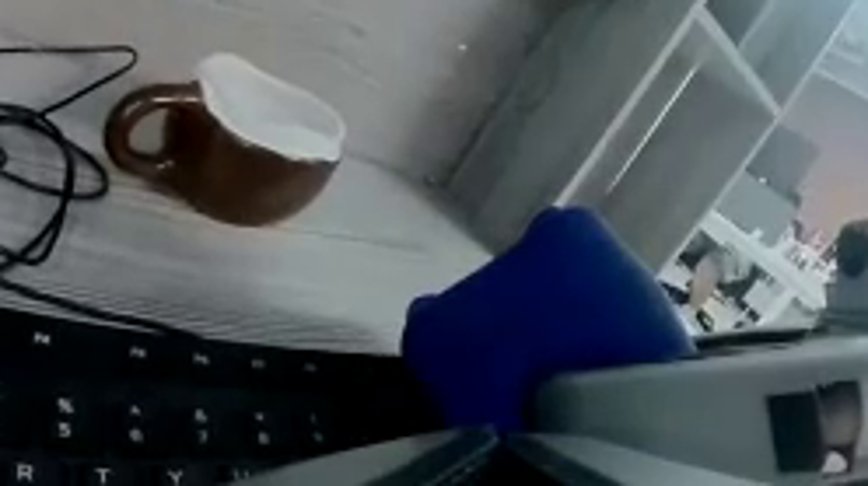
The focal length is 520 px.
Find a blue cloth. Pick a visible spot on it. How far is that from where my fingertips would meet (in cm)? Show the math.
Where the fingertips would meet: pixel (528, 420), depth ≈ 11.0 cm
Blue cloth: pixel (568, 298), depth ≈ 16.2 cm
Ahead = object depth - fingertip depth = 16.2 - 11.0 = 5.2 cm
Right of the fingertips ≈ 1.6 cm
Down from the fingertips ≈ -1.6 cm
Straight-line distance = √(ahead² + right² + down²) = √(5.2² + 1.6² + (-1.6)²) = 5.7 cm
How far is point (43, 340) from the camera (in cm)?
12.1
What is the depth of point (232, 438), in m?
0.140
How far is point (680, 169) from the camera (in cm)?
65.7
